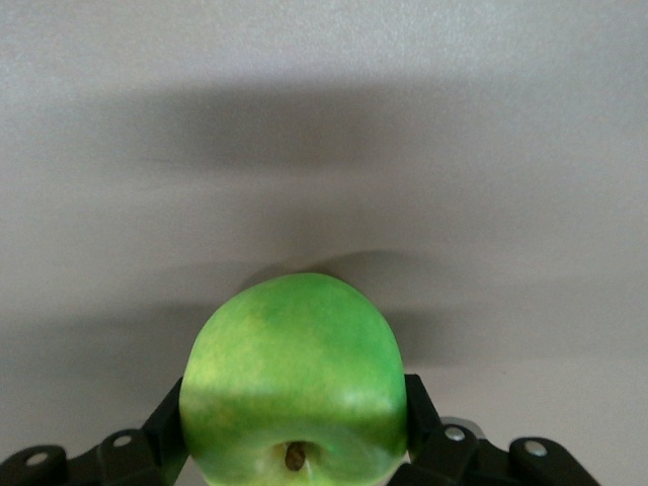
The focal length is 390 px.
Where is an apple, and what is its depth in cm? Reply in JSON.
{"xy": [294, 399], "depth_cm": 11.1}
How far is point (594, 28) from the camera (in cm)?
12.5
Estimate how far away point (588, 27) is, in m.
0.12
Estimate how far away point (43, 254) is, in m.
0.17
